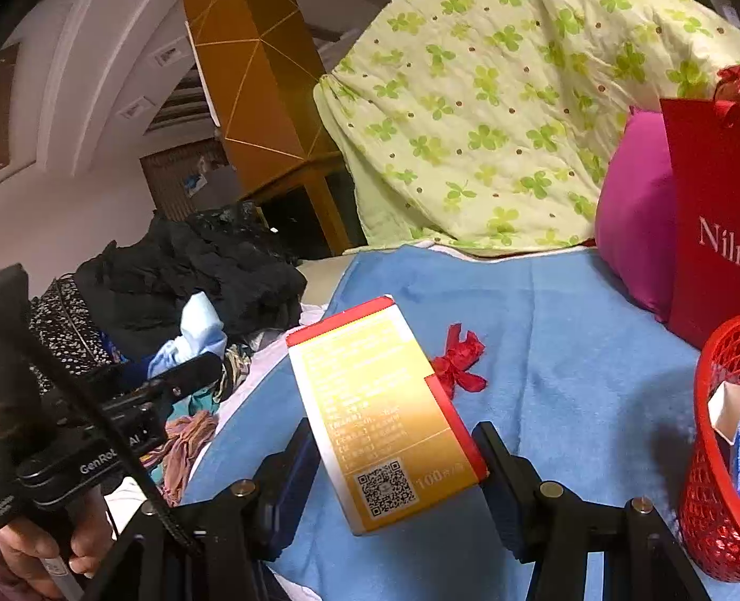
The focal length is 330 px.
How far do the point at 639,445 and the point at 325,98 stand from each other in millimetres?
1393

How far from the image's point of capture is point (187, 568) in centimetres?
5.0

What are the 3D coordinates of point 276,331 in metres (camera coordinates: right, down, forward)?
(-0.267, 0.084, 0.905)

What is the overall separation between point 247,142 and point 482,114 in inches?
35.72

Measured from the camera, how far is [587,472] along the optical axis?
0.227 meters

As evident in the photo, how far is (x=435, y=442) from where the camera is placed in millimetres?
89

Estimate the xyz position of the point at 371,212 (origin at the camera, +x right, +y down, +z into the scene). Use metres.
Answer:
(0.004, -0.353, 1.275)

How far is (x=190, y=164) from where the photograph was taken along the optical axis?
154.64 inches

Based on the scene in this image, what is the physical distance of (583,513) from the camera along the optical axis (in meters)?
0.052

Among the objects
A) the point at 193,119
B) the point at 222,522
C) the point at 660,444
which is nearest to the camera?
the point at 222,522

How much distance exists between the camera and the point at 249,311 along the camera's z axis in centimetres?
79.4

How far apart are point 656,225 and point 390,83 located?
1.023m

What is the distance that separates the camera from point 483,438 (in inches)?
3.67

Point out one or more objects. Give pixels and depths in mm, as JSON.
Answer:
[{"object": "medicine box", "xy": [382, 415], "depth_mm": 98}]

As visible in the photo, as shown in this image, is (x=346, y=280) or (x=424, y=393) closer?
(x=424, y=393)

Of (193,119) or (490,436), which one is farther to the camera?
(193,119)

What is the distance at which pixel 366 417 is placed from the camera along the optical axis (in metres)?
0.098

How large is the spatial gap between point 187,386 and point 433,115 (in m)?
1.121
